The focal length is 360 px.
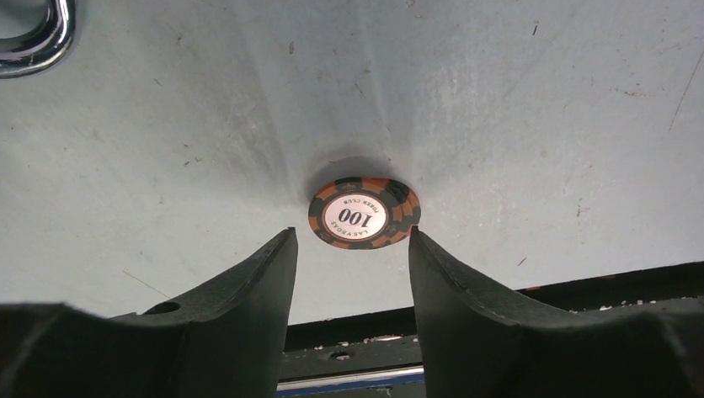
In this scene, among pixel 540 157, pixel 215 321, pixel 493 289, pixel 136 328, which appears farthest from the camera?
pixel 540 157

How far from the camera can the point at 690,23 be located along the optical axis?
115 millimetres

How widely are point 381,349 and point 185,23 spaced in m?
0.218

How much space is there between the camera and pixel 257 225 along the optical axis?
0.170 m

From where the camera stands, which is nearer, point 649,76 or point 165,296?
point 649,76

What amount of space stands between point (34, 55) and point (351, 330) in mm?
205

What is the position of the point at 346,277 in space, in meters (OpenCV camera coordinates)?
(-0.003, 0.042, 0.196)

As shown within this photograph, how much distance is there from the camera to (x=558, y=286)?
212 mm

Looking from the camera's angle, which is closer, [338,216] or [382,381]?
[338,216]

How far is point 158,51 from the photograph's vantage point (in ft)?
0.388

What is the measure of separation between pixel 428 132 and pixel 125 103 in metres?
0.111

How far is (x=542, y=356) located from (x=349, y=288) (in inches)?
6.28

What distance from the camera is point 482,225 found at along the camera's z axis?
0.172 m

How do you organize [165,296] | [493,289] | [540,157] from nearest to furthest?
[493,289]
[540,157]
[165,296]

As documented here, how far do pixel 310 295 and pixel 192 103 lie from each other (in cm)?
12.3

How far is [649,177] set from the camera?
15.5 centimetres

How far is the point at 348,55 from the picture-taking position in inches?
4.73

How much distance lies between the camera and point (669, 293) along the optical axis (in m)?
0.211

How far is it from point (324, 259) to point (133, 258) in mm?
97

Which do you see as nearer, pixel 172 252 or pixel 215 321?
pixel 215 321

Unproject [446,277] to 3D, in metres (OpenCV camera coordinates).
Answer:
(0.025, 0.020, 0.094)

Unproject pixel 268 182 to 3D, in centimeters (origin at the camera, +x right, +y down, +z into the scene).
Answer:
(-3.5, -0.7, 15.4)

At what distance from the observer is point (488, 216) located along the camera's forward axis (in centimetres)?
16.9
